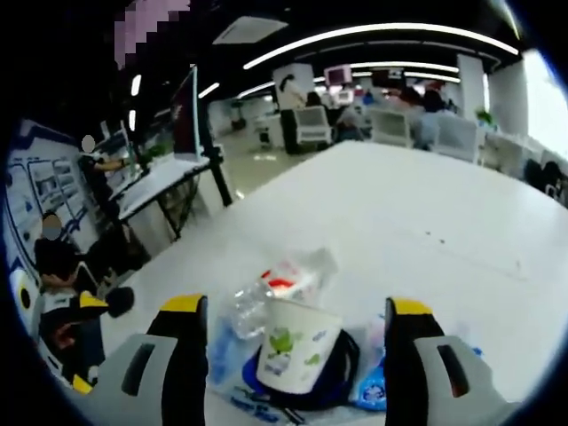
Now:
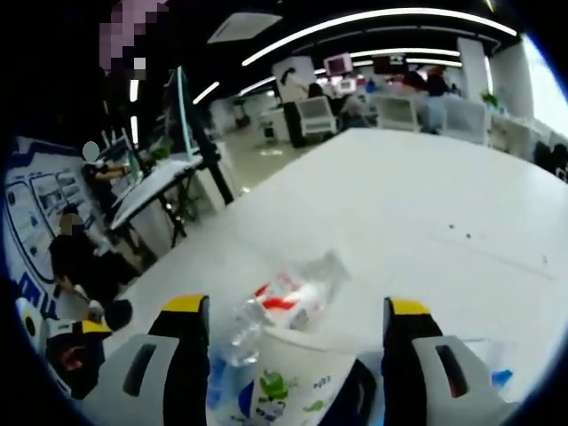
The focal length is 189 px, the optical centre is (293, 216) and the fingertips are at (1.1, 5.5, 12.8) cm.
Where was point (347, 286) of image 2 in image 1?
[336, 276]
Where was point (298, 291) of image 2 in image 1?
[297, 275]
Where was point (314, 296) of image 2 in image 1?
[309, 281]
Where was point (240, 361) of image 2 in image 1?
[244, 335]
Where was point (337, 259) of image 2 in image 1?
[329, 255]
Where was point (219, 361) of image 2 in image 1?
[226, 330]
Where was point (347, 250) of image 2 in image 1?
[337, 249]
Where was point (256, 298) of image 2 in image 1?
[261, 280]
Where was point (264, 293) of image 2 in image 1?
[268, 275]
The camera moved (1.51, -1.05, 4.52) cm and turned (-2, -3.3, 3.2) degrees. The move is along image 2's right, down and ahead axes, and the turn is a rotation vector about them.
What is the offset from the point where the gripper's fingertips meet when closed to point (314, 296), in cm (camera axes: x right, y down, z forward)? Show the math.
Match in image 1: (309, 281)
Lens distortion: too large to triangulate
Depth: about 16.7 cm
Right of the camera: about 2.0 cm
Down from the camera: about 7.6 cm
From the fingertips = (right, down, depth) - fingertips = (2.0, 7.6, 16.7) - (1.1, 5.5, 12.8) = (0.9, 2.1, 3.9) cm
If I closed now, would that point be between the fingertips? no
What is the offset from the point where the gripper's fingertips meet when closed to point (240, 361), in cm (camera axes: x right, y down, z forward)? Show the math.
Match in image 1: (244, 335)
Lens distortion: too large to triangulate
Depth: about 15.4 cm
Right of the camera: about -5.8 cm
Down from the camera: about 15.7 cm
From the fingertips = (right, down, depth) - fingertips = (-5.8, 15.7, 15.4) - (1.1, 5.5, 12.8) = (-6.9, 10.2, 2.6) cm
If I closed now, would that point be between the fingertips? no
